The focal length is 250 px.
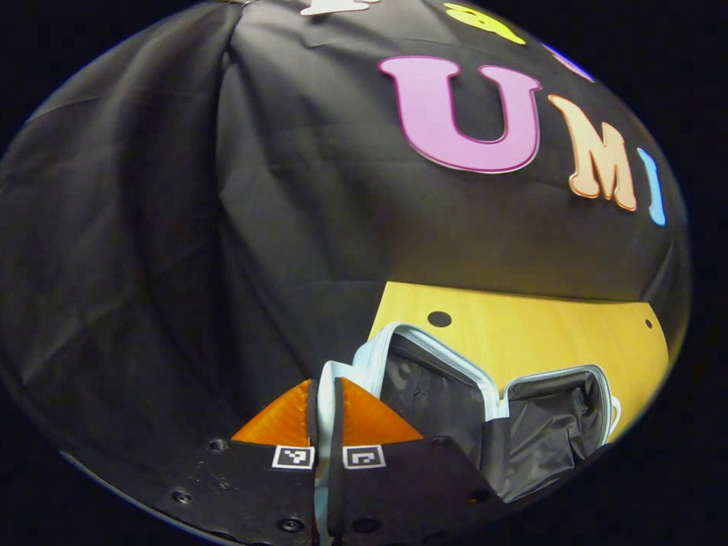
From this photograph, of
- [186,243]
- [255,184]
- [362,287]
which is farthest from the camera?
[362,287]

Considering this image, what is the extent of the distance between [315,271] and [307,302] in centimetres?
12.2

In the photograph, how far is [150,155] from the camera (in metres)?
0.252

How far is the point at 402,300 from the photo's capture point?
1.916ft

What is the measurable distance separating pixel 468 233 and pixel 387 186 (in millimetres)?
211

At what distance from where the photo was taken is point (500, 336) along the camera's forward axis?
452mm

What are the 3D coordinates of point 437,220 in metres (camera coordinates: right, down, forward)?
(0.163, -0.128, 0.500)

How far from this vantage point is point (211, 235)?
1.470 ft

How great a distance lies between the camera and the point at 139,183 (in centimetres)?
25.0

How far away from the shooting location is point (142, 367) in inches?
10.25

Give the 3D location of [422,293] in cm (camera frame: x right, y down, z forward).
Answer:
(15.1, 5.9, 60.4)

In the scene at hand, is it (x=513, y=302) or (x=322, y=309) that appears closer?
(x=513, y=302)

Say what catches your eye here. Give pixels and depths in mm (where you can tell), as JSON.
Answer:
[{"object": "suitcase", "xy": [497, 409], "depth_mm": 247}, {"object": "wooden table", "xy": [542, 334]}]

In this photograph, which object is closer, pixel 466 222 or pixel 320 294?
pixel 466 222

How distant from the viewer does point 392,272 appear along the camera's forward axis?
61.2 cm

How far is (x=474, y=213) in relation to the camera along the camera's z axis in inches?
18.50

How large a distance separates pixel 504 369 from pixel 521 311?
0.213 meters

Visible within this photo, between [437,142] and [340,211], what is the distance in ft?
0.896
